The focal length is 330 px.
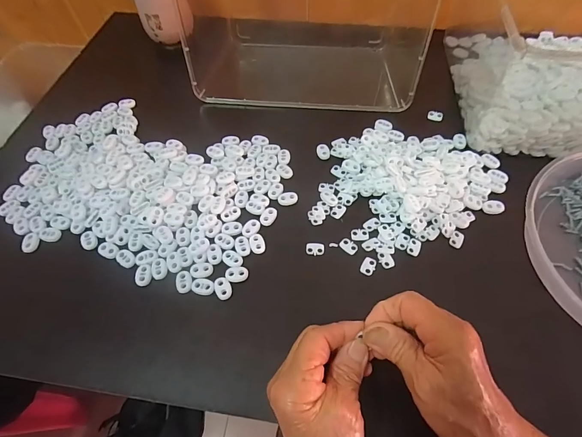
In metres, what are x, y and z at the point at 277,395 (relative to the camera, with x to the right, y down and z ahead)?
(-0.009, 0.114, 0.213)

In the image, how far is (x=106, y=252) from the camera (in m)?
0.34

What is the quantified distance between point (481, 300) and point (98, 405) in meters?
1.04

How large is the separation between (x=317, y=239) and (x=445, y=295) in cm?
13.8

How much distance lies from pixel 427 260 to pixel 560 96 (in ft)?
0.81

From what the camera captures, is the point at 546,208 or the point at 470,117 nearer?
the point at 546,208

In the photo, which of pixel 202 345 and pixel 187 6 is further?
pixel 187 6

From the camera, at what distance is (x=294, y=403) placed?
20.5 cm

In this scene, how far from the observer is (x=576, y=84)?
0.38 metres

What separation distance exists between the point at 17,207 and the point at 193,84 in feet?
0.85

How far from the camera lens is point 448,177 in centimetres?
37.4

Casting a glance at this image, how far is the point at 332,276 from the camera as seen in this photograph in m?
0.33

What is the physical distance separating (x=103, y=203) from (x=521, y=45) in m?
0.44

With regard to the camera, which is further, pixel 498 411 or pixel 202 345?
pixel 202 345

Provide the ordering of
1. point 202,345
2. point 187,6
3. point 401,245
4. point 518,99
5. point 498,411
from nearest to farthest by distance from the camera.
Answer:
point 498,411 → point 202,345 → point 401,245 → point 518,99 → point 187,6

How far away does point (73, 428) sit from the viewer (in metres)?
0.89

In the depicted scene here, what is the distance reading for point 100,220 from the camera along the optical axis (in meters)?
0.36

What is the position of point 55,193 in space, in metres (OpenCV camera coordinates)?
(-0.272, -0.029, 0.381)

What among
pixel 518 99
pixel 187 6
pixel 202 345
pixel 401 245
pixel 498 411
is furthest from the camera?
pixel 187 6

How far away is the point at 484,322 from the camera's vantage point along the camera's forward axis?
0.31 meters

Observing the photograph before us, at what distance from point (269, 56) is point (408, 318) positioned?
0.49 m

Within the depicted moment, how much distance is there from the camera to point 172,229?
1.159 feet

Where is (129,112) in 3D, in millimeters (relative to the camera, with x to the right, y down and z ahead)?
(-224, -147, 458)
